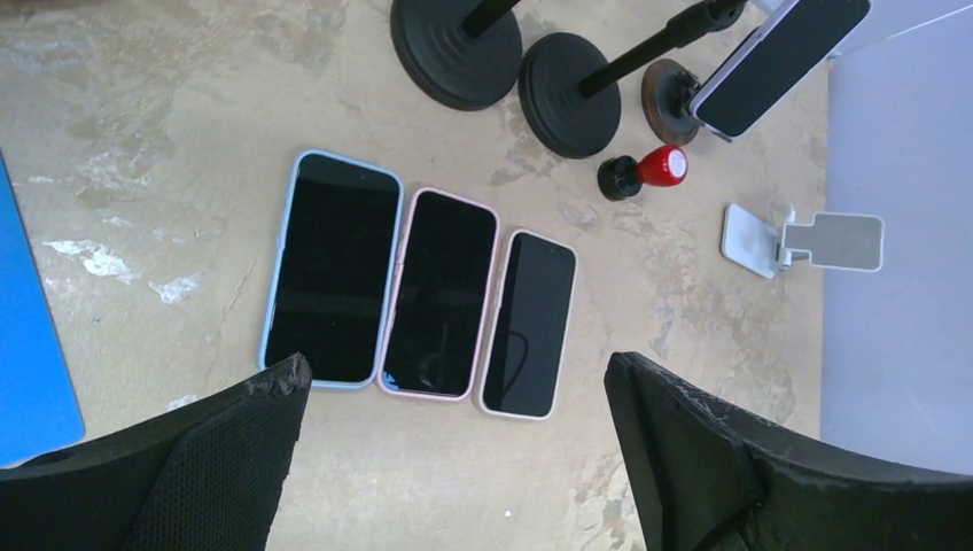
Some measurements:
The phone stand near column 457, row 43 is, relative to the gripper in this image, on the left.
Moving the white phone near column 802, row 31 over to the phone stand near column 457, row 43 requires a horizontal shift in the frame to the left.
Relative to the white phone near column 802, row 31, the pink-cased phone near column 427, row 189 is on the left in the image.
